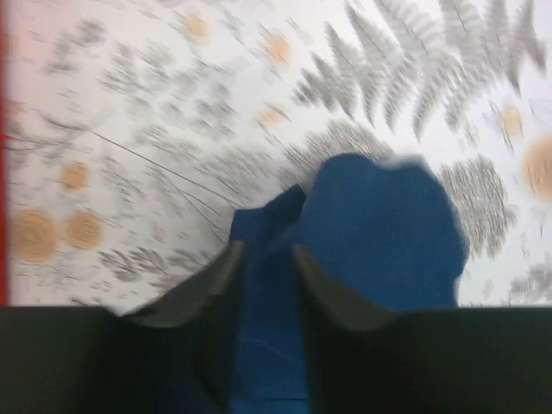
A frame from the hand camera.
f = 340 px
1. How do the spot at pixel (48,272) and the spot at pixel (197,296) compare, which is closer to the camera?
the spot at pixel (197,296)
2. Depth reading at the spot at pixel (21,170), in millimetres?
242 millimetres
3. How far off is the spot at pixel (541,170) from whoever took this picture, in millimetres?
211 millimetres
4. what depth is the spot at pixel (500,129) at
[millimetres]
211 millimetres
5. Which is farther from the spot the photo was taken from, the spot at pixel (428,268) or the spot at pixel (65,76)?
the spot at pixel (65,76)
